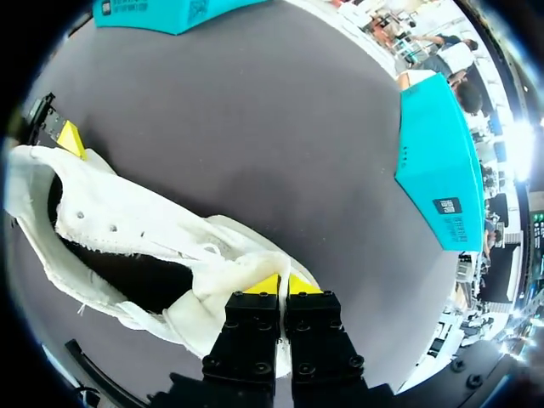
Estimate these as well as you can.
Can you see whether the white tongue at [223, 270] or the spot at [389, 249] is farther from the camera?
the spot at [389, 249]
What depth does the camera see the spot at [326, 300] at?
around 7.9 centimeters
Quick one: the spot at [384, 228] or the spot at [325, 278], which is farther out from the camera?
the spot at [384, 228]
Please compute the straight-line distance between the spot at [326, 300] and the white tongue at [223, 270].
around 7.3 centimeters
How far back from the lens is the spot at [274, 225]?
around 17.0 centimeters
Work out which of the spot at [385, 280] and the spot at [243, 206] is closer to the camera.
the spot at [243, 206]
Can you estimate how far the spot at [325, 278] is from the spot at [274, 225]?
around 8.5 centimeters
